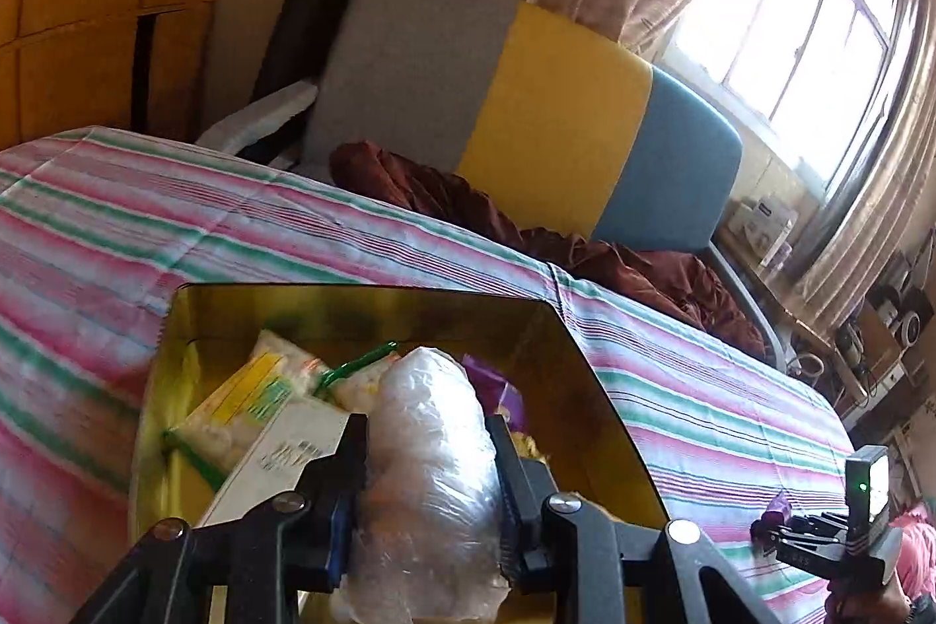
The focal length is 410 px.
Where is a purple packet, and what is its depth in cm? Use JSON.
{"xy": [498, 397], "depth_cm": 25.0}
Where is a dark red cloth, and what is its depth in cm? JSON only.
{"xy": [674, 283], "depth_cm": 62.6}
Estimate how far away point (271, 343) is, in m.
0.242
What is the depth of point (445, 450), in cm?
9.3
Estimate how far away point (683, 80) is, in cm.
97.4
